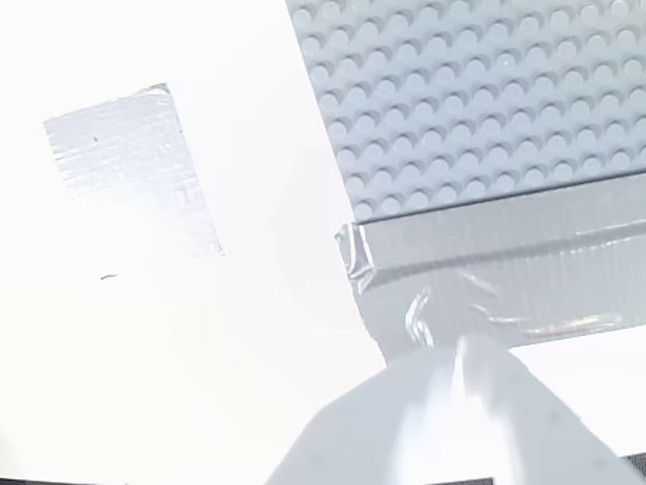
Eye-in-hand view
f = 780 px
Does the camera see pixel (47,349) from a shorter distance than pixel (257,48)?

No

closer to camera: pixel (516,61) or pixel (598,416)?

Pixel (516,61) is closest.

Pixel (47,349) and pixel (320,21): distance?

About 167 millimeters, straight-line.

Camera-to-pixel (386,101) range?

Roughly 200 millimeters.

If I drew a straight line from pixel (386,101) to pixel (516,61), how long would it be?

roughly 36 millimeters

